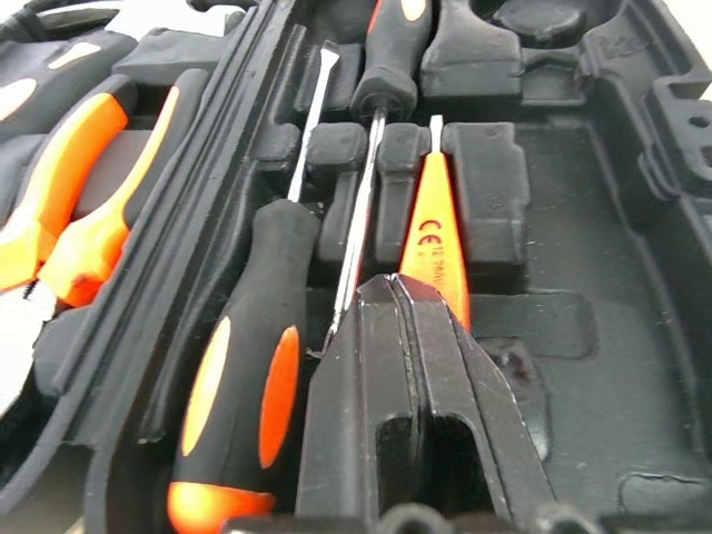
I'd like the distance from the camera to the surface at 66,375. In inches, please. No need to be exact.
4 in

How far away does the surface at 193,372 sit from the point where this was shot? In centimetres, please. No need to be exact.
10 cm

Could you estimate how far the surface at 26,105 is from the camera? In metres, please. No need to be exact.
0.17 m

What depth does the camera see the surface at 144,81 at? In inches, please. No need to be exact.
7 in

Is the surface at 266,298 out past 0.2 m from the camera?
No

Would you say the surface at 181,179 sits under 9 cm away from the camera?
No

